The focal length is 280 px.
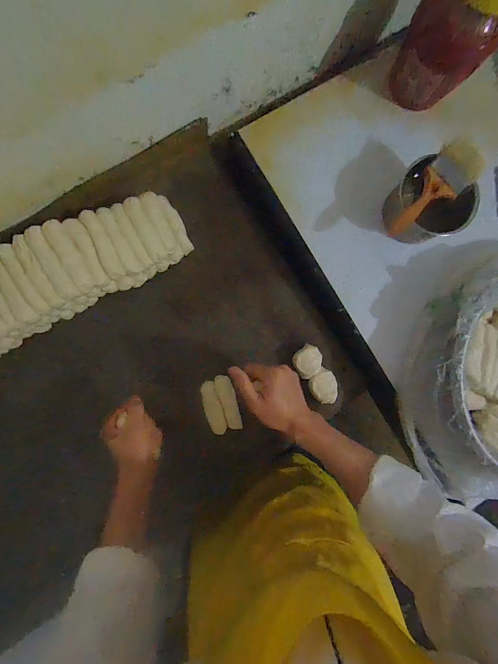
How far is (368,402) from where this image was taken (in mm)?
519

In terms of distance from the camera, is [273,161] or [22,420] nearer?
[273,161]

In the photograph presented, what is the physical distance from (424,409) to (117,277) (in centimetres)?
56.6

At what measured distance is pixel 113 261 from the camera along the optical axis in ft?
1.586

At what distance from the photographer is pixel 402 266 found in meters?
0.522

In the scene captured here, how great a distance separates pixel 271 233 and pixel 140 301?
313 millimetres

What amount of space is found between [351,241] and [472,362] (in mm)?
285

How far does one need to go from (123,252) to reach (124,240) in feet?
0.070

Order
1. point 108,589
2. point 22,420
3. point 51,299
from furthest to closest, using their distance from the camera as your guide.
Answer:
1. point 22,420
2. point 51,299
3. point 108,589

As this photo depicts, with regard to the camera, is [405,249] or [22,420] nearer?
[405,249]

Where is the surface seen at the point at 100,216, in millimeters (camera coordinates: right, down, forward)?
(-259, -201, 493)

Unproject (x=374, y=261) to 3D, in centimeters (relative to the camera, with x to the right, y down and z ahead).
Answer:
(23.4, -13.2, 52.9)

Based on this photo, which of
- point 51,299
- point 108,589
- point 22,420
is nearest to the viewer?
point 108,589

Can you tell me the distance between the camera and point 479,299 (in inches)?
17.19

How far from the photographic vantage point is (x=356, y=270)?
0.529m

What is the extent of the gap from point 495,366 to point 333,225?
356 millimetres

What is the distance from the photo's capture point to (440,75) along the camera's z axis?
18.50 inches

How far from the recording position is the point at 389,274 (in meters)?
0.523

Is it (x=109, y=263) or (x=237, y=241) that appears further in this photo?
(x=237, y=241)

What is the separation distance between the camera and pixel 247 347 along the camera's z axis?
0.586m

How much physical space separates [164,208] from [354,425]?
53.7cm

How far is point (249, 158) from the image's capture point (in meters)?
0.521

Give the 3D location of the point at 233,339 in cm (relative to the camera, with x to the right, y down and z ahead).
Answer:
(-3.3, 1.5, 59.5)
